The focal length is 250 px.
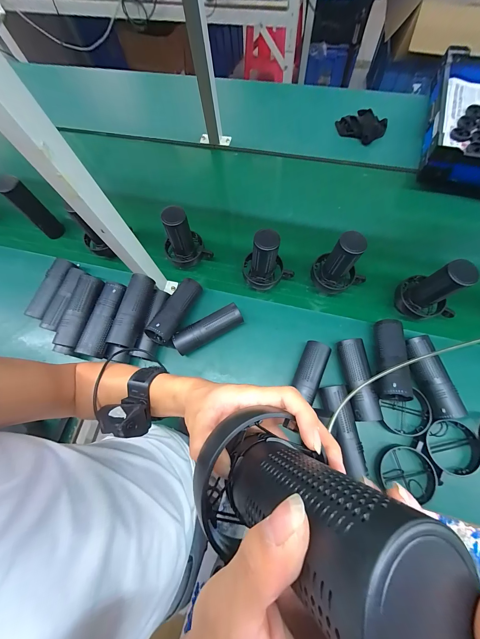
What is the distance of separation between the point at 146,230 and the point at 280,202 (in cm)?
49.3

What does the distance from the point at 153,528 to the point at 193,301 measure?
0.422 metres

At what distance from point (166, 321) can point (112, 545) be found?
36.1cm

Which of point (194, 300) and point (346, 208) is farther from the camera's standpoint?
point (346, 208)

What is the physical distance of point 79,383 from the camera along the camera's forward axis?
32.2 cm

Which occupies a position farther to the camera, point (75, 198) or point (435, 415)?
point (435, 415)

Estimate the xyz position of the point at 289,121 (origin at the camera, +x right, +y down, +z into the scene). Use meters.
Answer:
(0.223, -0.898, 1.124)

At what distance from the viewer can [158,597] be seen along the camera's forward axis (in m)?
0.271

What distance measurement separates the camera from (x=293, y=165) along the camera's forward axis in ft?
2.719

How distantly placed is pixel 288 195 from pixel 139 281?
25.59 inches

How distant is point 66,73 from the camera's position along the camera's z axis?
1.070 metres

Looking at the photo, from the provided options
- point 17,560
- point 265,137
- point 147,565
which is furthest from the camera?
point 265,137

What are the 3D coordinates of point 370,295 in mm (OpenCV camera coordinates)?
(330, -60, 629)

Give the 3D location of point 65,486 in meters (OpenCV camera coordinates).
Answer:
(-0.165, 0.158, 0.235)

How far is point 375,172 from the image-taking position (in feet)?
2.545

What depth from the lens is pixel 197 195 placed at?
99.4 cm

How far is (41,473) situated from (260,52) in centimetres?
297.6

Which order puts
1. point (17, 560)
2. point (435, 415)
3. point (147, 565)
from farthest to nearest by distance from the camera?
point (435, 415) → point (147, 565) → point (17, 560)

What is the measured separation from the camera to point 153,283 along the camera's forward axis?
576mm

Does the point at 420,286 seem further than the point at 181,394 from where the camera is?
Yes

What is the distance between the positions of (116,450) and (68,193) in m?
0.363

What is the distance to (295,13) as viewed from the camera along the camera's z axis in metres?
1.087

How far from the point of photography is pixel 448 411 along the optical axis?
0.474 m
